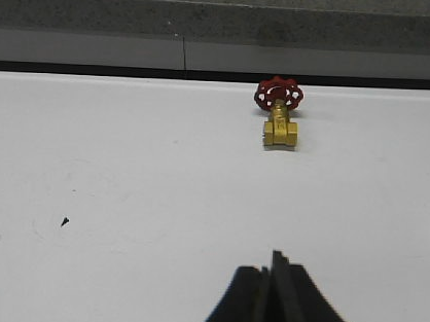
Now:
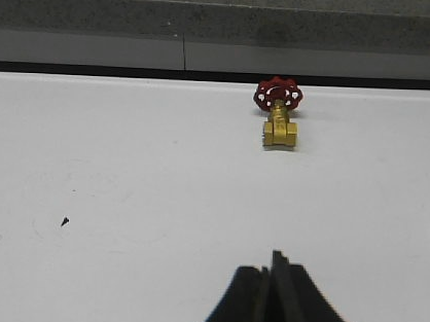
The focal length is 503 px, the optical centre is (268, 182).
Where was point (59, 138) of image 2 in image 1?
[59, 138]
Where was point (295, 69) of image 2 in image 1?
[296, 69]
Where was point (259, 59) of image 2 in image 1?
[260, 58]
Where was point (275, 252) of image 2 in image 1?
[275, 252]
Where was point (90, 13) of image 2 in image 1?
[90, 13]
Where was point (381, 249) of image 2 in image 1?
[382, 249]
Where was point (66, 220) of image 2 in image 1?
[66, 220]
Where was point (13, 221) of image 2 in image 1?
[13, 221]
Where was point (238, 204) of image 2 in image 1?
[238, 204]
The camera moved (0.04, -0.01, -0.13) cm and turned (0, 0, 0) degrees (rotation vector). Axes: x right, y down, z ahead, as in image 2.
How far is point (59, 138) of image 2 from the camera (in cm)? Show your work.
In image 1: (59, 138)
Lens distortion: small
With the camera's turn undone = (59, 138) rotated by (0, 0, 0) degrees = (59, 138)
Shift in x = 59 − 59 = 0 px, too small to triangulate
Estimated depth ≈ 50.3 cm
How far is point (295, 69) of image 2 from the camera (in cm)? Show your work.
In image 1: (296, 69)
Lens distortion: small
With the camera's turn undone = (296, 69) rotated by (0, 0, 0) degrees = (296, 69)
Shift in x = 296 − 295 = 1 px, too small to triangulate
Estimated depth ≈ 59.3 cm
